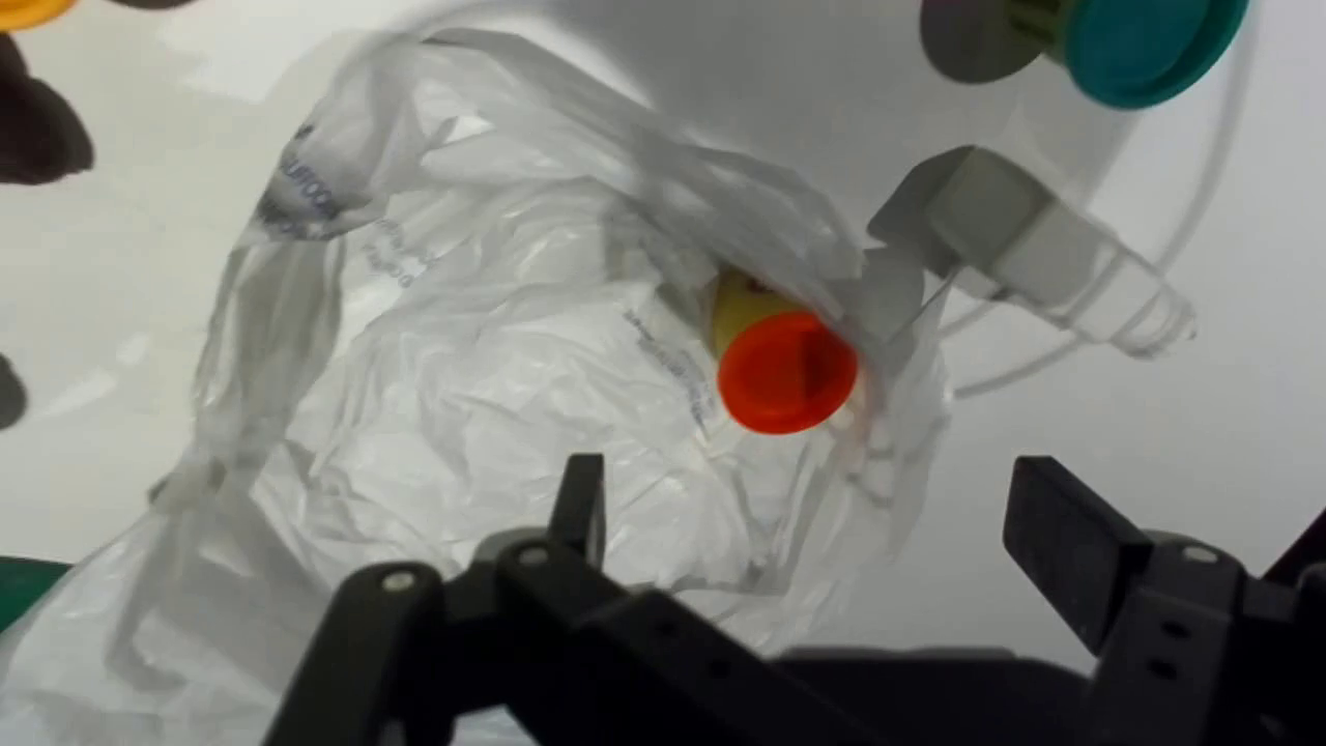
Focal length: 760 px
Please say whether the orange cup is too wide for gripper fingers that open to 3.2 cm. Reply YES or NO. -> YES.
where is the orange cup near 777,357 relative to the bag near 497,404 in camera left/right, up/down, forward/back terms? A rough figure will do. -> Right 11 cm, up 2 cm, back 5 cm.
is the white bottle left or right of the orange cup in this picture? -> Right.
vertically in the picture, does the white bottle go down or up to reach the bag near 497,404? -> Down.
